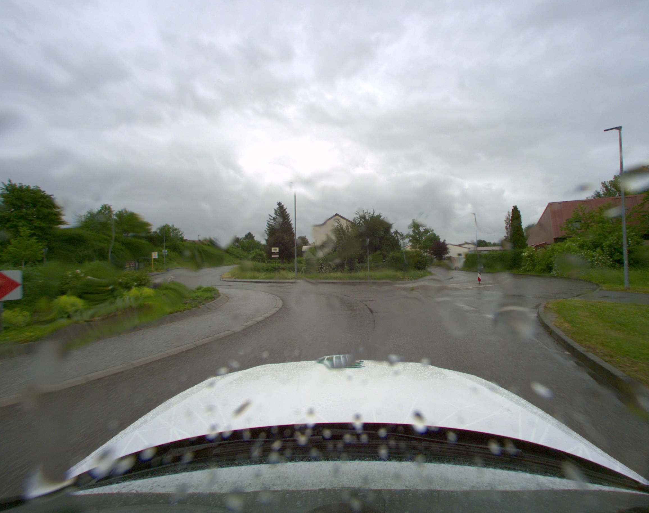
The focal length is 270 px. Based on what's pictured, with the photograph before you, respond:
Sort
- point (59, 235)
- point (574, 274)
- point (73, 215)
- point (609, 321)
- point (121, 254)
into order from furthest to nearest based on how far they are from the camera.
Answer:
point (73, 215), point (121, 254), point (59, 235), point (574, 274), point (609, 321)

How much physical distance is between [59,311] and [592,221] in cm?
3521

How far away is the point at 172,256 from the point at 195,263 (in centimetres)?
765

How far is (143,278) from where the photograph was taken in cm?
1224

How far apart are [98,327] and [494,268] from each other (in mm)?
38535

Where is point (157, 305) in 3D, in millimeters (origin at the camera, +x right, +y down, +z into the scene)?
(-4445, 1291, 7567)

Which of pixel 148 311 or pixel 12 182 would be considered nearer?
pixel 148 311

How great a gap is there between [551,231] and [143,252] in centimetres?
6181

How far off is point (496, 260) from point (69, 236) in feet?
185

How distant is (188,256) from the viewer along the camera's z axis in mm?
71619

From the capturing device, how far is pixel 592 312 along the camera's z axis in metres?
6.67

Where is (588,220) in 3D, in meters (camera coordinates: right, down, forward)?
(25.15, -3.35, 24.70)

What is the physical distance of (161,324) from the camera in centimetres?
614

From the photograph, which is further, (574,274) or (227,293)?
(574,274)

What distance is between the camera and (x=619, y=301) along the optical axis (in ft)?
29.9

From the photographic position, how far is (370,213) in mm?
33913

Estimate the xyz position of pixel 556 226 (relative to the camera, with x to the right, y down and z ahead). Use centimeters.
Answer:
(2634, -333, 2954)

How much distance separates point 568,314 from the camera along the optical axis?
6341mm

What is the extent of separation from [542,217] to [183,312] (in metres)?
41.9

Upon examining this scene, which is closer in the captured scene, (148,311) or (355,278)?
(148,311)

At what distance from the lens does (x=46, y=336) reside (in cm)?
502

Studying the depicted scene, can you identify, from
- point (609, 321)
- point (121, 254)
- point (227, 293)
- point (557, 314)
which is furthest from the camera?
point (121, 254)

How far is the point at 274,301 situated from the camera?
31.9 feet
